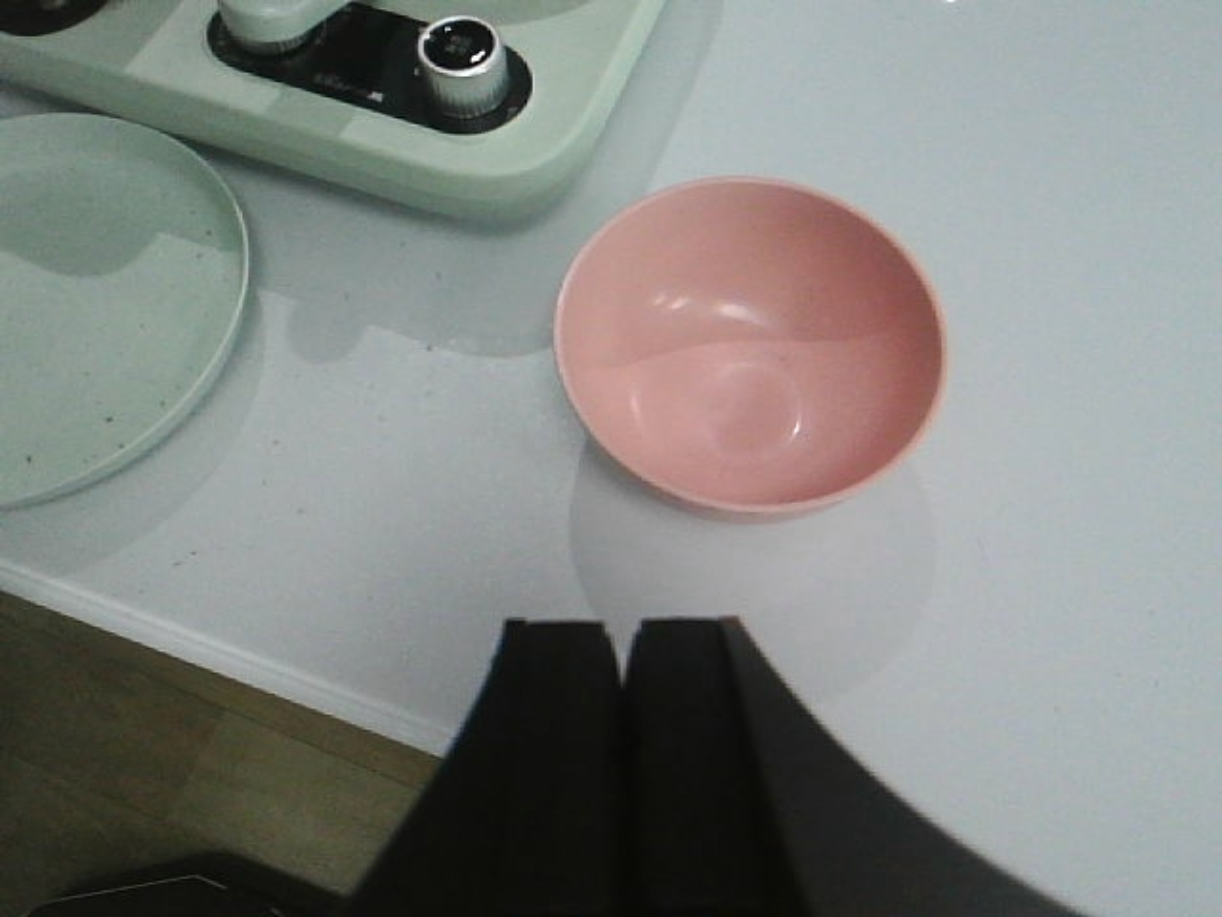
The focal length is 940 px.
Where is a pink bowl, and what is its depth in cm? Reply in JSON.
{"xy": [753, 342], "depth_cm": 37.0}
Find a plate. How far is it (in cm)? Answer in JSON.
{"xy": [125, 247], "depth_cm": 39.9}
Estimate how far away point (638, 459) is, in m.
0.345
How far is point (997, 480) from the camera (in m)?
0.363
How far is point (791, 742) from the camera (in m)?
0.085
